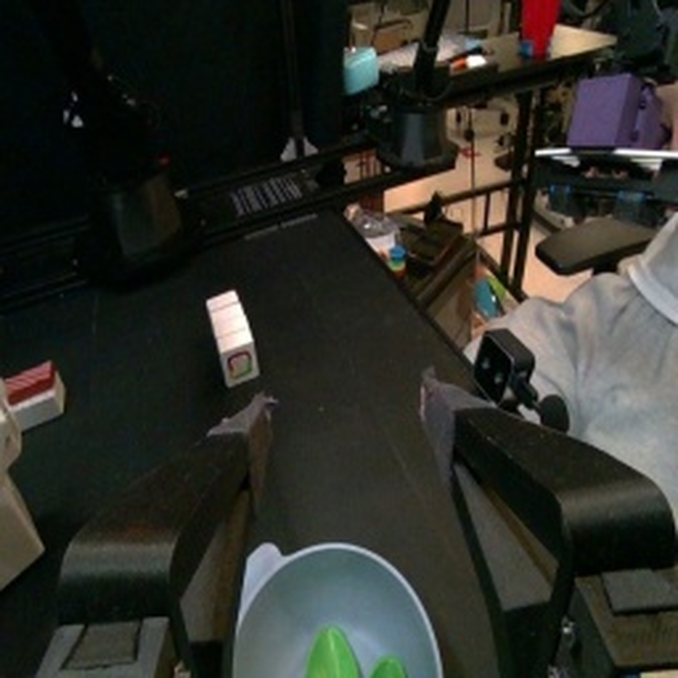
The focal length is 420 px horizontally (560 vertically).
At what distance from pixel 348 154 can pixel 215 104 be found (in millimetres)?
287

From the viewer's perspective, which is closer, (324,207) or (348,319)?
(348,319)

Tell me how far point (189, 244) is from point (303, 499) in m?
0.400

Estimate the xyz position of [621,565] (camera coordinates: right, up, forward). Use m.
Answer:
(0.049, -0.029, 0.071)

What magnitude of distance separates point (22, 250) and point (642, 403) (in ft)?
2.811

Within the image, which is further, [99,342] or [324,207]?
[324,207]

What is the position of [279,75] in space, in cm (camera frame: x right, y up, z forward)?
(-12.9, 42.8, 88.3)

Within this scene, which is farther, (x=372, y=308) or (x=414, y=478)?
(x=372, y=308)

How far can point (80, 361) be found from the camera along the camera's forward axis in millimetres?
491

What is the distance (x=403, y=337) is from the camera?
1.582 feet

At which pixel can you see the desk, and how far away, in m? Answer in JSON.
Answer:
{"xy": [319, 345], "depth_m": 0.483}

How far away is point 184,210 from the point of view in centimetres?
70.5

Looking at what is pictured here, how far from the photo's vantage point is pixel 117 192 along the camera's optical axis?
584mm

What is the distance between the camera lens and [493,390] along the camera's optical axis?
39.2 centimetres

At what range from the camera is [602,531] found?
7.1cm

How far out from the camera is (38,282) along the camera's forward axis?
23.65 inches

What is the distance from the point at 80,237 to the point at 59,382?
0.288m

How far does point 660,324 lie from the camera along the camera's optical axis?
393 mm
